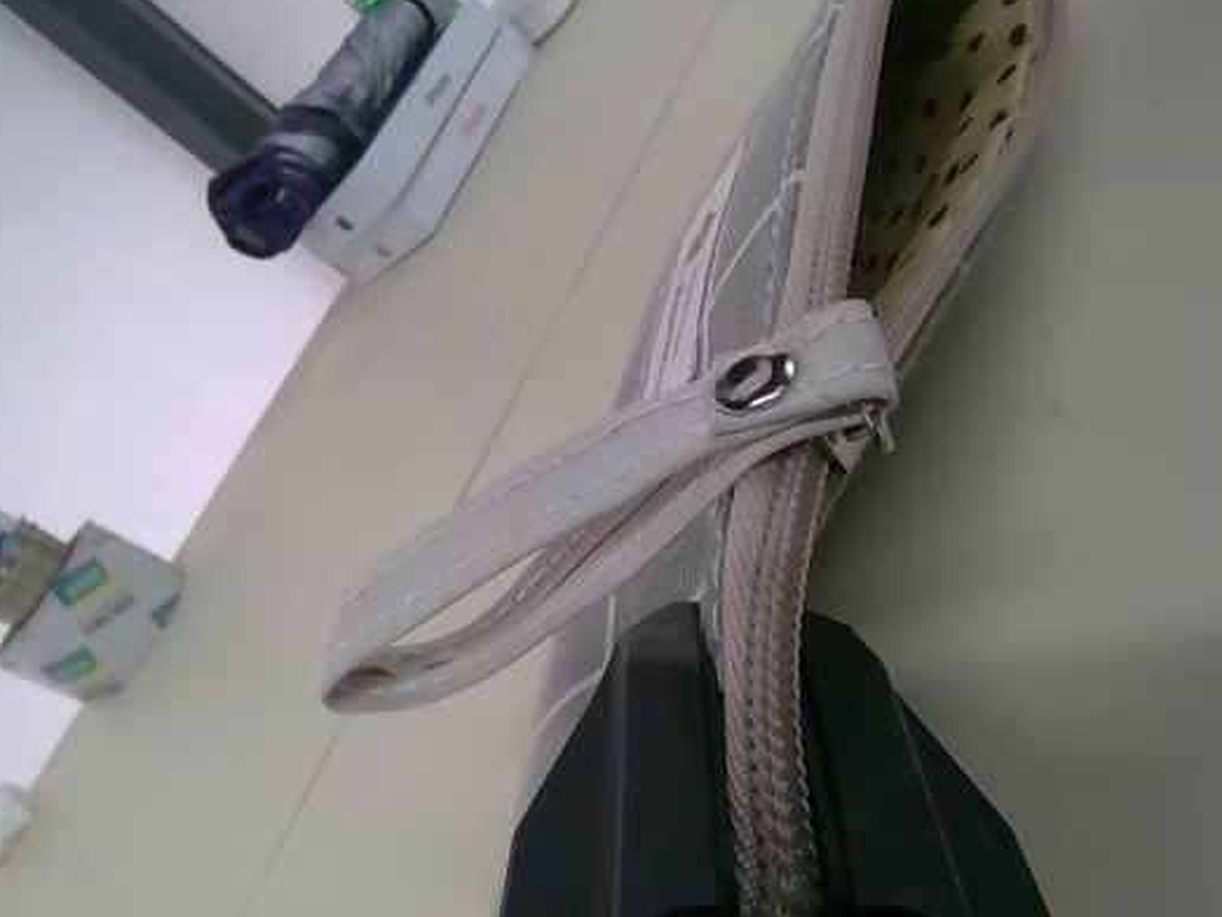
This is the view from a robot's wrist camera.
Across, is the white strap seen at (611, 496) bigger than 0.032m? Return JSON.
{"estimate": false}
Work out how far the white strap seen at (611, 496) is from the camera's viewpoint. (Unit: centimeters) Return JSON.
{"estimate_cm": 8.5}
